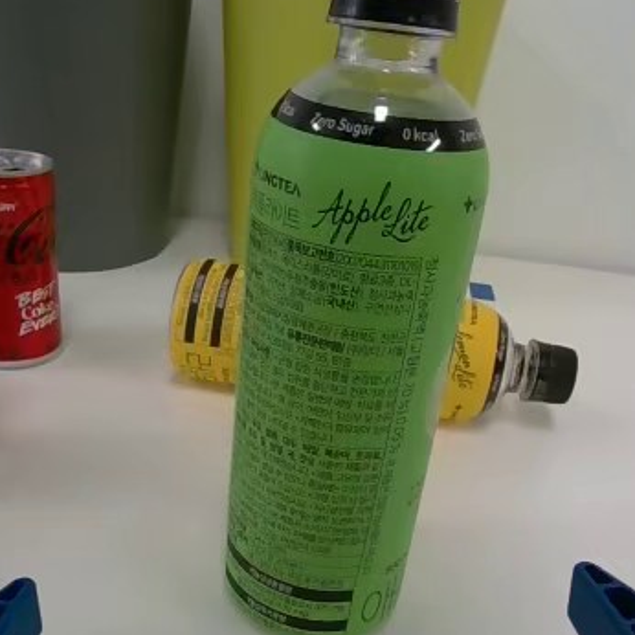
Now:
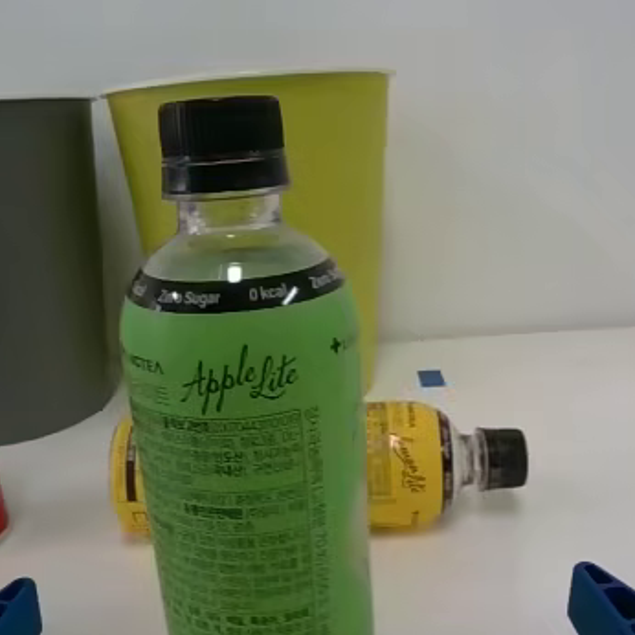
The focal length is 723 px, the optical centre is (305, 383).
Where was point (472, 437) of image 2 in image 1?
[525, 348]
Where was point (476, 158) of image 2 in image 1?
[577, 76]
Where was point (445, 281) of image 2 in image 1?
[513, 199]
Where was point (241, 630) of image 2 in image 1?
[313, 459]
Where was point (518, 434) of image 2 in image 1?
[572, 353]
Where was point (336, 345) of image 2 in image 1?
[469, 204]
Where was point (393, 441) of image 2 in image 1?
hidden
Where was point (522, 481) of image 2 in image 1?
[564, 399]
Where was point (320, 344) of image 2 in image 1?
[456, 198]
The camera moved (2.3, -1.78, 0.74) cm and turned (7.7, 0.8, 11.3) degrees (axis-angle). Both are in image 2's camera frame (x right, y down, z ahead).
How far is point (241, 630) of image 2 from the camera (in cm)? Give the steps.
In image 1: (313, 459)
Lens distortion: small
Without the rotation = (313, 459) rotated by (-7.7, -0.8, -11.3) degrees = (328, 556)
Parallax in x = 328 - 241 = 87 px
Pixels from centre = 328 - 305 = 23 px
Depth = (focal length × move right - pixels from centre × move ahead) / parallax = (723 × 2.3 - 23 × 0.74) / 87 = (1662.9 - 17.02) / 87 = 1645.88 / 87 = 18.9 cm
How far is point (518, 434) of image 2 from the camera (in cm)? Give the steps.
In image 1: (572, 353)
Lens distortion: small
Without the rotation = (572, 353) rotated by (-7.7, -0.8, -11.3) degrees = (559, 399)
Parallax in x = 559 - 518 = 41 px
Pixels from centre = 559 - 305 = 254 px
Depth = (focal length × move right - pixels from centre × move ahead) / parallax = (723 × 2.3 - 254 × 0.74) / 41 = (1662.9 - 187.96) / 41 = 1474.94 / 41 = 36.0 cm
